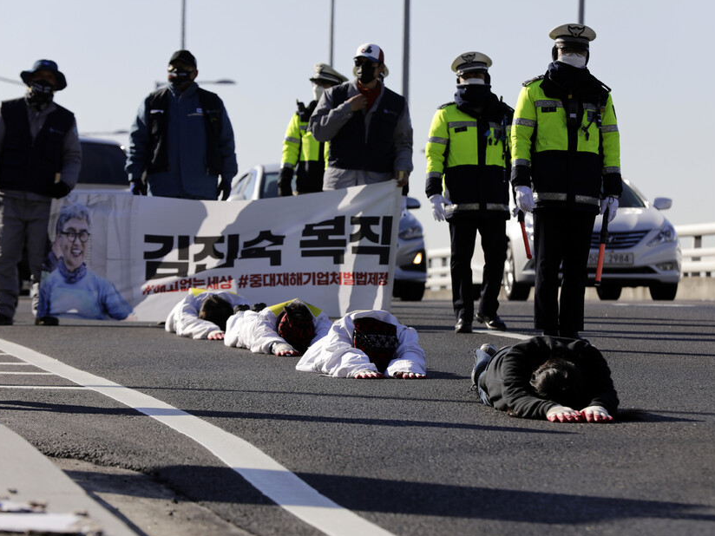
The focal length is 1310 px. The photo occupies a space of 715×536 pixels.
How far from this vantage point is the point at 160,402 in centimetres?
651

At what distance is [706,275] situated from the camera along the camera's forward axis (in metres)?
25.0

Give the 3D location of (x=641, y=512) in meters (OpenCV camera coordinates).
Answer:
(0.87, 0.74, 3.98)

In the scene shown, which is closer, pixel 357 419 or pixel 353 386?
pixel 357 419

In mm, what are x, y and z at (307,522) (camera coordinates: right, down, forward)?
(-148, 757, 3877)

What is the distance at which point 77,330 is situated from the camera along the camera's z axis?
11.9 metres

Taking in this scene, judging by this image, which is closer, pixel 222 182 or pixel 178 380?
pixel 178 380

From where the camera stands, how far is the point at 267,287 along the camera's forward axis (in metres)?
12.8

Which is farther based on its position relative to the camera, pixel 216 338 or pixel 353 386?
pixel 216 338

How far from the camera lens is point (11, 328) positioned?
471 inches

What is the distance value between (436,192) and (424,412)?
17.8 ft

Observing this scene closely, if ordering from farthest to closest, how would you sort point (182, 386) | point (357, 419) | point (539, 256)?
point (539, 256)
point (182, 386)
point (357, 419)

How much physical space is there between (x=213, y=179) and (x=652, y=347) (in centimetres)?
513

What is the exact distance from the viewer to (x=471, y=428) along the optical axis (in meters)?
5.67

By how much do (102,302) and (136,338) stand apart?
2.22 m

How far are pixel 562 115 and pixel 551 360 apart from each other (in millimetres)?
3448

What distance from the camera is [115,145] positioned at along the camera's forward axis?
1841 centimetres

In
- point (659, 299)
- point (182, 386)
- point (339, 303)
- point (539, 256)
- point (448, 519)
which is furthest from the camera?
point (659, 299)

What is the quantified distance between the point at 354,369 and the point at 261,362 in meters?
1.12

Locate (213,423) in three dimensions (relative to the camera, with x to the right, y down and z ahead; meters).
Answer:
(-0.64, 0.69, 5.78)

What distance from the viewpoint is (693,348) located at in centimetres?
960

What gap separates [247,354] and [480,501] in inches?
207

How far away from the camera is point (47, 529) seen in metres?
3.43
